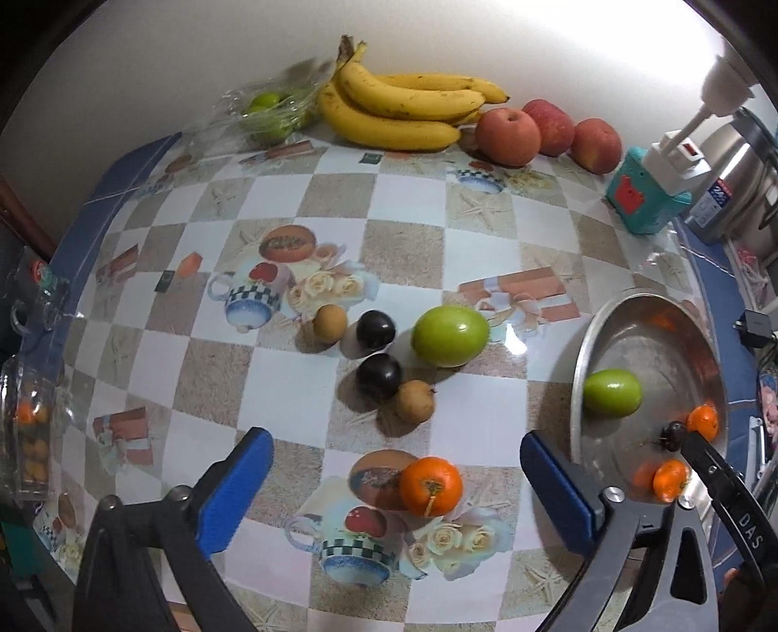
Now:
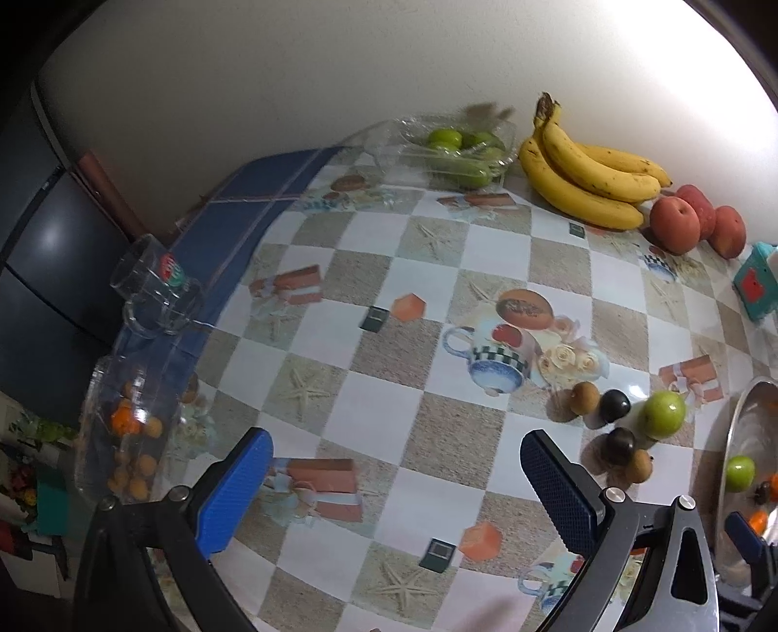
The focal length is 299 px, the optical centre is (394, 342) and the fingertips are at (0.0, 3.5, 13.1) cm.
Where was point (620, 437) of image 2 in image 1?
[371, 364]
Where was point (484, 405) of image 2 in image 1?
[235, 343]
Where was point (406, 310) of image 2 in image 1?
[188, 267]
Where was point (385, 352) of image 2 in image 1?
[168, 308]
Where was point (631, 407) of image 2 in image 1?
[399, 329]
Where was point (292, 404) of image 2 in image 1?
[112, 367]
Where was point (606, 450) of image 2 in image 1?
[360, 382]
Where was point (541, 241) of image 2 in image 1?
[323, 176]
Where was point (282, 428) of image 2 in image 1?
[106, 389]
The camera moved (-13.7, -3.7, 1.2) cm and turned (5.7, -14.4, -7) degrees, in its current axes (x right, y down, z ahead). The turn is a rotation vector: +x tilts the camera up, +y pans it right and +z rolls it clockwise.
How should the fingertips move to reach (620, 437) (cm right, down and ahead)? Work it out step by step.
Same point in image 1: (371, 364)
Lens distortion: too large to triangulate
Estimated depth ≈ 16.4 cm
Right of the camera ≈ 16.5 cm
Down from the camera ≈ 6.9 cm
From the fingertips = (right, down, depth) − fingertips = (16.5, 6.9, 16.4) − (0.0, 3.5, 13.1) = (16.5, 3.4, 3.3) cm
Between the fingers? no
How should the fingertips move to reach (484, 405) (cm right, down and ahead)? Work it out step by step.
Same point in image 1: (235, 343)
Lens distortion: too large to triangulate
Estimated depth ≈ 21.8 cm
Right of the camera ≈ 6.9 cm
Down from the camera ≈ 4.8 cm
From the fingertips = (right, down, depth) − fingertips = (6.9, 4.8, 21.8) − (0.0, 3.5, 13.1) = (6.9, 1.3, 8.7) cm
Between the fingers? no
